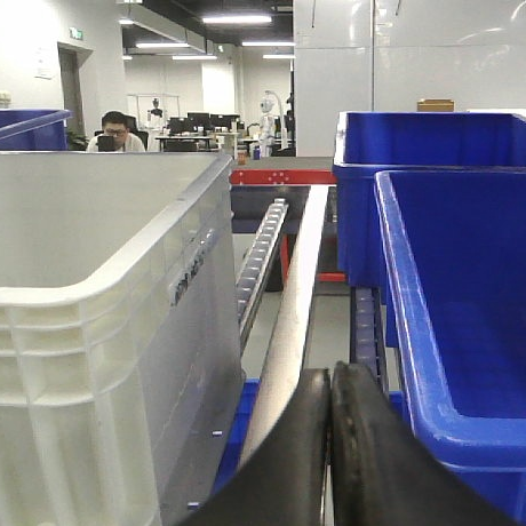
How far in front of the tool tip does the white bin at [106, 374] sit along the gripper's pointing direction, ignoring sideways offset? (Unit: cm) 13.2 cm
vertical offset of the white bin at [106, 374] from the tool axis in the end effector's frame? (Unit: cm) 7.8 cm down
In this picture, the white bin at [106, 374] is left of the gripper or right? Left
